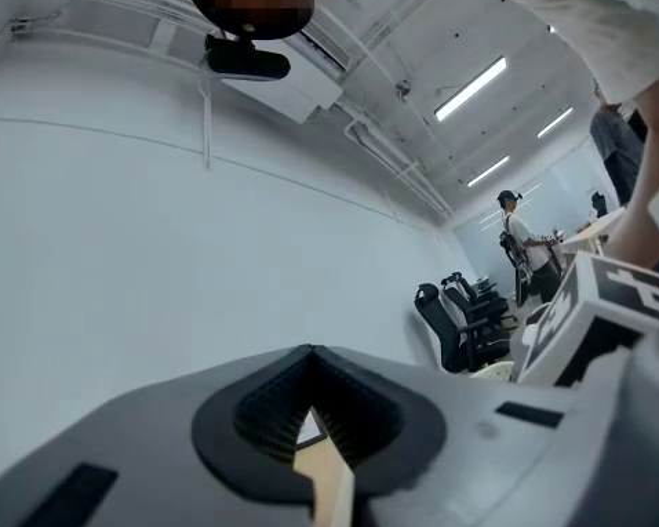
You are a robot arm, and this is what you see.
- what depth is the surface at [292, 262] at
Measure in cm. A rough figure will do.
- about 109 cm
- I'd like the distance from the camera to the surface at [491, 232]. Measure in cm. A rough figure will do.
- about 473 cm
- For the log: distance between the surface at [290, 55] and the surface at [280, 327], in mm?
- about 1792 mm
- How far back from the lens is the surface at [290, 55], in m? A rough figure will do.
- about 1.08 m
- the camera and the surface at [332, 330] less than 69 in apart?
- yes
